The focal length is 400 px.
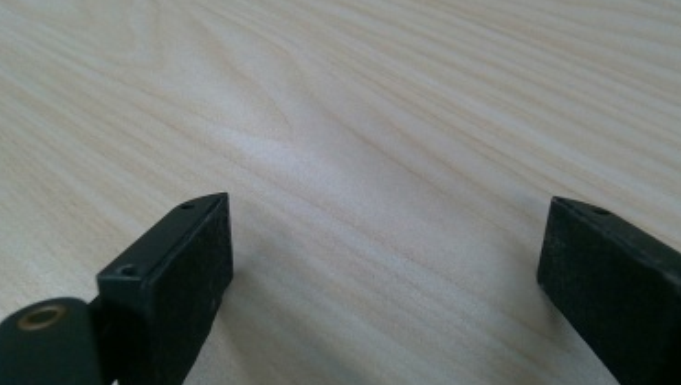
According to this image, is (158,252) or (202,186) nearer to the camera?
(158,252)

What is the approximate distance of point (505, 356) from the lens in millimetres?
95

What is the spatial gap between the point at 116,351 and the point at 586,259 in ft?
0.269

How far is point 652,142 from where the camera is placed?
12.3 centimetres

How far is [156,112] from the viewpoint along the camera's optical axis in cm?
13.1

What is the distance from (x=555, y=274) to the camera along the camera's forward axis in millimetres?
84

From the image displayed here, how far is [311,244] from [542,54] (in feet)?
0.355

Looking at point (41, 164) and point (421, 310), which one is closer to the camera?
point (421, 310)

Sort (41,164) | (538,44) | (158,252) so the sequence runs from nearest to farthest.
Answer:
(158,252), (41,164), (538,44)

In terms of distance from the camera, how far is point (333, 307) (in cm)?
10.1

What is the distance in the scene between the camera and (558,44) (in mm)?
144

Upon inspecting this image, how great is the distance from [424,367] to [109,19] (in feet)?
0.537

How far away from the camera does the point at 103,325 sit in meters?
0.059

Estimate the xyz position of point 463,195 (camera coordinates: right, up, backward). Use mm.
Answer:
(36, -1, -116)

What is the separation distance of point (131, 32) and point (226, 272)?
106mm

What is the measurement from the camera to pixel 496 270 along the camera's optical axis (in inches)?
4.14

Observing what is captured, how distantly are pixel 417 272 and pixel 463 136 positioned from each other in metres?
0.047

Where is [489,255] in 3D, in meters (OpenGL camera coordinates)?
(0.040, -0.017, -0.107)

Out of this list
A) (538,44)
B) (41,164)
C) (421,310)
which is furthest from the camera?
(538,44)

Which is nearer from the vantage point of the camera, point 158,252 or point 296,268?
point 158,252

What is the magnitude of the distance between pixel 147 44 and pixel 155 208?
0.225 ft

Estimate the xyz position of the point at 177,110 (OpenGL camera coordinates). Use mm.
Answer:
(-54, 27, -131)

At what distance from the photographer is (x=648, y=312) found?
0.201ft
